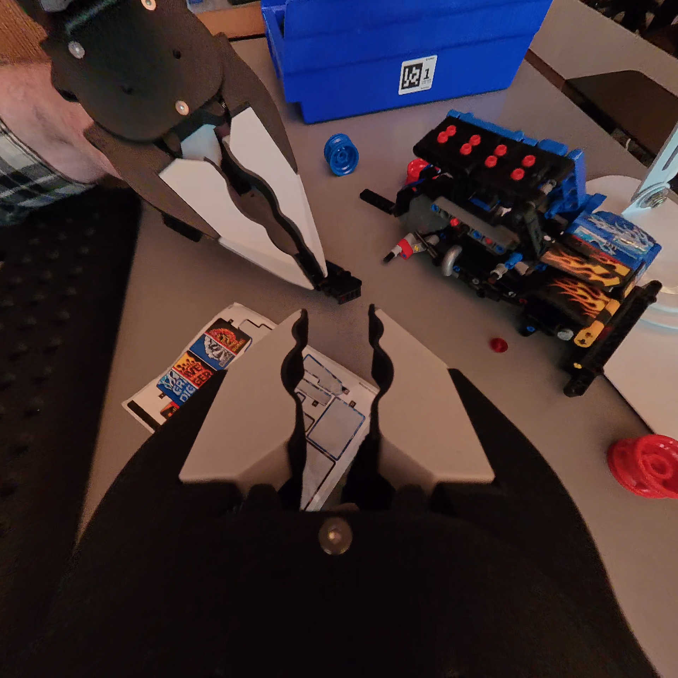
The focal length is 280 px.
For the surface at (x=350, y=18) versus the surface at (x=34, y=297), closer to the camera is the surface at (x=34, y=297).
The surface at (x=166, y=332) and the surface at (x=561, y=7) are 777 mm apart.
Of the surface at (x=574, y=161) and the surface at (x=561, y=7), the one nearer the lens is the surface at (x=574, y=161).
The camera sees the surface at (x=166, y=332) at a depth of 221 mm.
Relative to the camera, the surface at (x=553, y=653) sits at a depth of 38 mm.
The camera sees the surface at (x=412, y=421) at a depth of 75 mm.
A string stretched from the surface at (x=574, y=161) to the surface at (x=34, y=297) would measure 364 mm.
